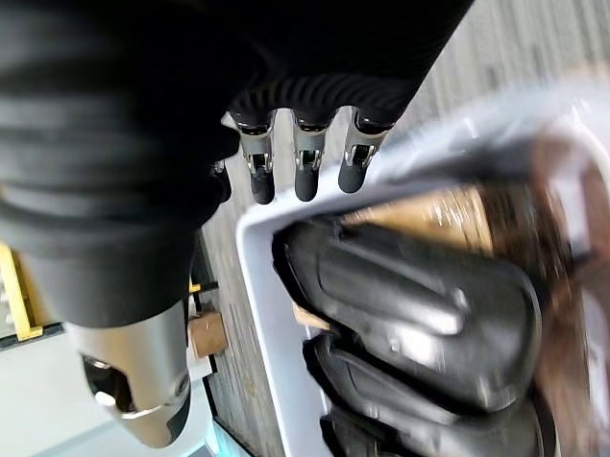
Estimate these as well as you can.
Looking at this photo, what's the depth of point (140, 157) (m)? 0.051
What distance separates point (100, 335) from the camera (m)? 0.068
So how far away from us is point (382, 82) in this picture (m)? 0.077
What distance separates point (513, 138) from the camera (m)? 0.213
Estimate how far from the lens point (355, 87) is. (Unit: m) 0.078
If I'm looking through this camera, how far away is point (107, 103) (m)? 0.044
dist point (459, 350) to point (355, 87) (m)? 0.217
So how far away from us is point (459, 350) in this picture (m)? 0.224
